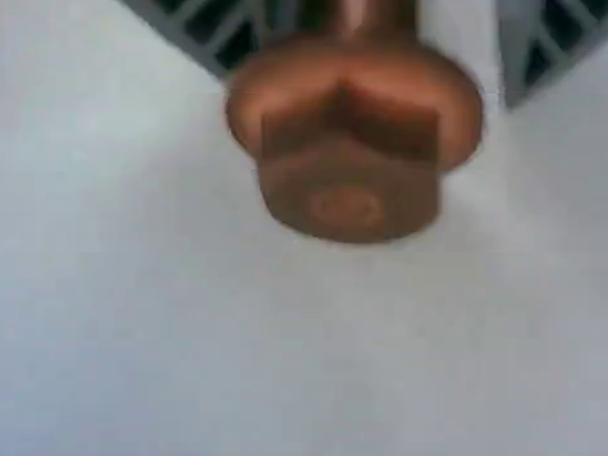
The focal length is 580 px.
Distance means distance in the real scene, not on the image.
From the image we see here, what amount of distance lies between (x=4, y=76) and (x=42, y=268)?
0.04m

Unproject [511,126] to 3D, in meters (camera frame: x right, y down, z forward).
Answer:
(0.039, -0.019, 0.110)

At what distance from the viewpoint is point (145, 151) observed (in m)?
0.11

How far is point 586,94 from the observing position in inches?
4.21

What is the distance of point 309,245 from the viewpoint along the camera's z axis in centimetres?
12.2

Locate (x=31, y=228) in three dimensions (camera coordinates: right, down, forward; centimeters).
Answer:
(-5.6, 0.0, 11.9)

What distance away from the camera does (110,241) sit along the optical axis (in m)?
0.12

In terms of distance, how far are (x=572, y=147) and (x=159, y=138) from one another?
0.258 feet

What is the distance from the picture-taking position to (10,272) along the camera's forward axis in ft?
0.41

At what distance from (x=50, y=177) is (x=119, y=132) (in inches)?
0.69

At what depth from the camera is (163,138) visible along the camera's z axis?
11.0 cm

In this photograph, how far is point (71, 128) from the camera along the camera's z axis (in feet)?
0.36

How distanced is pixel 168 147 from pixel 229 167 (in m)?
0.01

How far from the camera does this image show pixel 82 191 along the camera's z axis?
11.5 centimetres

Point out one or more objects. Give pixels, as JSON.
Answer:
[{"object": "copper flanged bolt", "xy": [346, 126]}]
